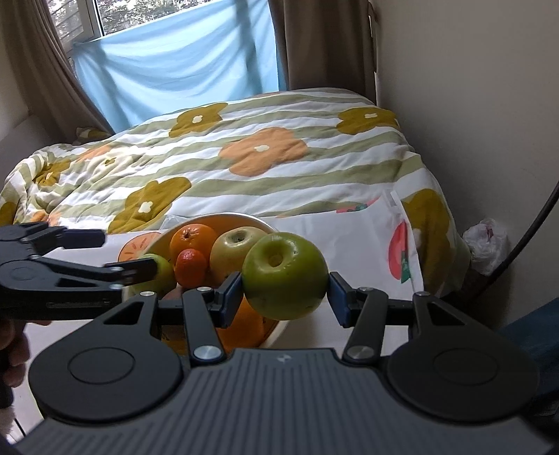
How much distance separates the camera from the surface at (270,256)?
That's 12.8 centimeters.
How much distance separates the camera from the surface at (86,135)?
That's 132.7 centimeters.
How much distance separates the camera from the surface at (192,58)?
That's 125.8 centimeters.
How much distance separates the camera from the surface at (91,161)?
That's 97.5 centimeters.
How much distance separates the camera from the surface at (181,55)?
That's 123.4 centimeters.
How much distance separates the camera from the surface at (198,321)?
That's 7.3 centimeters.
